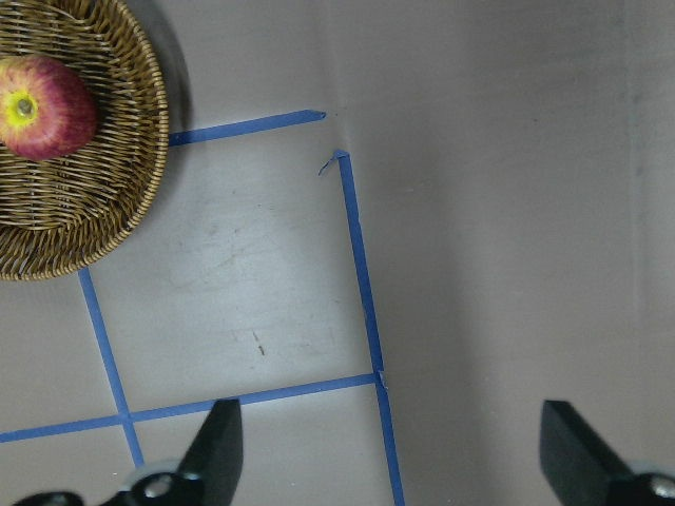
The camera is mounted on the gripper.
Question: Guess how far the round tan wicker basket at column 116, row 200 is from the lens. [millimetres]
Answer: 398 millimetres.

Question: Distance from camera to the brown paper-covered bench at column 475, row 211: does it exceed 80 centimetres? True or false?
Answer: False.

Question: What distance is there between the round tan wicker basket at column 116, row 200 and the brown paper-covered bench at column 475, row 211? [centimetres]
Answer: 29.4 centimetres.

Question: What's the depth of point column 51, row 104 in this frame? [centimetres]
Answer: 33.1 centimetres.

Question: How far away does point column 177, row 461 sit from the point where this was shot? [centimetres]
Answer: 44.8 centimetres.

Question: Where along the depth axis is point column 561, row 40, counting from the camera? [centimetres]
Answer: 38.0 centimetres.

